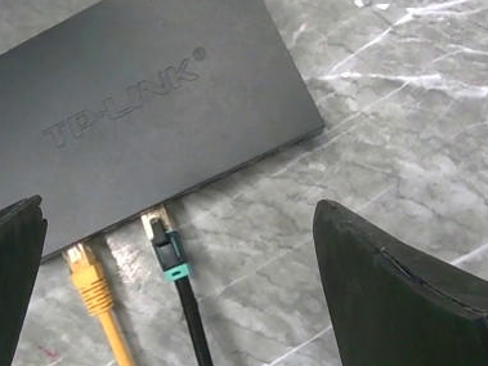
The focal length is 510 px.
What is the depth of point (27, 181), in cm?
23.8
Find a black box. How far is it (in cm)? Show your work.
Position in the image: (134, 107)
Edge pixels: (78, 13), (172, 198)
Span in the image = sqrt((172 - 78)^2 + (198 - 13)^2) = 208 px
Real span: about 9.9 cm
Distance = focal length * real span / span in the image = 510 * 9.9 / 208 = 24.3 cm
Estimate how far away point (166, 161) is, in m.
0.227
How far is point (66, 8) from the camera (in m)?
0.271
